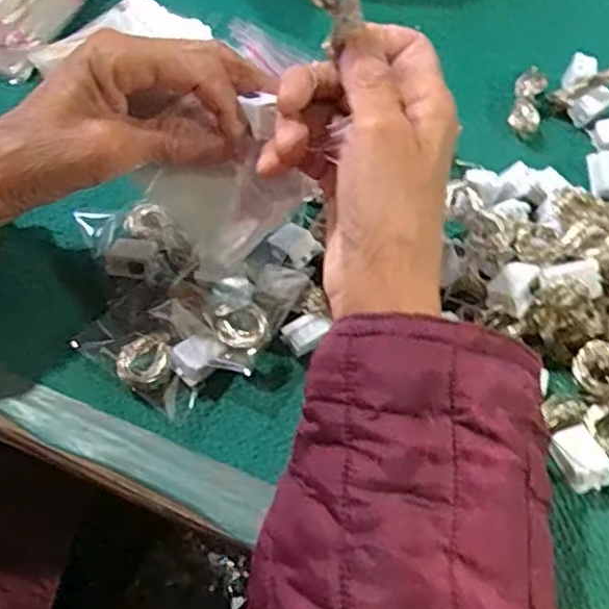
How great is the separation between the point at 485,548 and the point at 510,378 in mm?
61

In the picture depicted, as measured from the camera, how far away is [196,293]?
13.65 inches

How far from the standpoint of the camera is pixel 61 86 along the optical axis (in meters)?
0.277

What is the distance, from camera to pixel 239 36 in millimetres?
333

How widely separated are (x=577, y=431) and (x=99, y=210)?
27.4 centimetres

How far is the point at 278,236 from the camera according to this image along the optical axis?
374mm

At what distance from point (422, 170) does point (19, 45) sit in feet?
0.988

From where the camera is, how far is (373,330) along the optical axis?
0.252 meters

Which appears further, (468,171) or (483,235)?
(468,171)

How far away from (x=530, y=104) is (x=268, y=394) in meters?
0.259

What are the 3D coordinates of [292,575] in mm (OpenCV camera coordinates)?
(-5, 99, 256)

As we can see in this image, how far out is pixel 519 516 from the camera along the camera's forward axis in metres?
0.254

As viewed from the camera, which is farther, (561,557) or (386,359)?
(561,557)

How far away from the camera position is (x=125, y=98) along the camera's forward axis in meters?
0.285

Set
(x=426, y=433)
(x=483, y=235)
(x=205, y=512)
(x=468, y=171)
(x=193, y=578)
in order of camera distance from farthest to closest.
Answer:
(x=193, y=578) → (x=468, y=171) → (x=483, y=235) → (x=205, y=512) → (x=426, y=433)

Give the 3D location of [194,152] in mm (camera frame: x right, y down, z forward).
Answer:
(-50, -69, 304)

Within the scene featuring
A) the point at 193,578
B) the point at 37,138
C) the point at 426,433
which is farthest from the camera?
the point at 193,578

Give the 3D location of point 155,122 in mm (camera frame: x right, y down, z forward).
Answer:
(-67, -82, 299)

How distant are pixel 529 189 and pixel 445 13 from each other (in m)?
0.187

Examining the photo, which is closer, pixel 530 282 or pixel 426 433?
pixel 426 433

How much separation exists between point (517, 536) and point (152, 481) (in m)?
0.161

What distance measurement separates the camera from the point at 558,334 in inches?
14.16

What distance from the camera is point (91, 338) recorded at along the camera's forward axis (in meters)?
0.340
